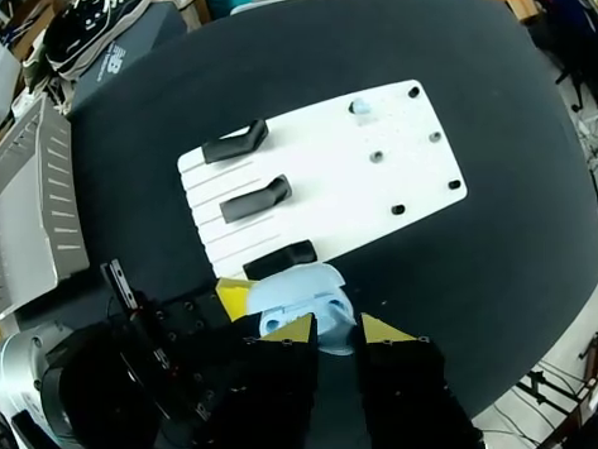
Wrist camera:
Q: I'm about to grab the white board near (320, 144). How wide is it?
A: around 6.3in
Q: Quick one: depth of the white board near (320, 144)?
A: around 10.7in
